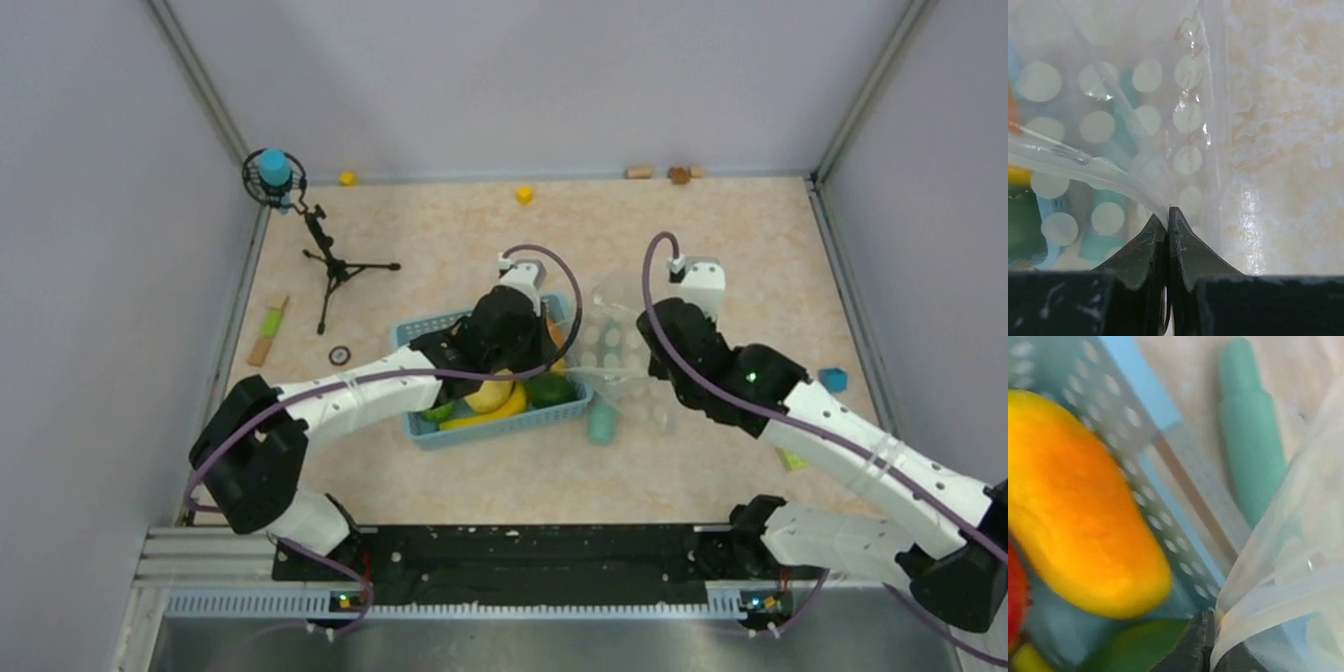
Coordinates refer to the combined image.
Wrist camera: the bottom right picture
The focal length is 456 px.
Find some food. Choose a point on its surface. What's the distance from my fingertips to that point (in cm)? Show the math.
Where the fingertips would meet: pixel (1211, 628), depth ≈ 14.9 cm
Food: pixel (1064, 501), depth ≈ 18.7 cm
Forward = object depth − fingertip depth = 18.7 − 14.9 = 3.8 cm
Right of the fingertips ≈ -6.1 cm
Down from the fingertips ≈ -4.7 cm
Total distance = √(forward² + right² + down²) = √(3.8² + (-6.1)² + (-4.7)²) = 8.6 cm
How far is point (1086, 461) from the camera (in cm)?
19.5
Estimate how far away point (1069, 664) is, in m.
0.241
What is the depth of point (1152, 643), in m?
0.200
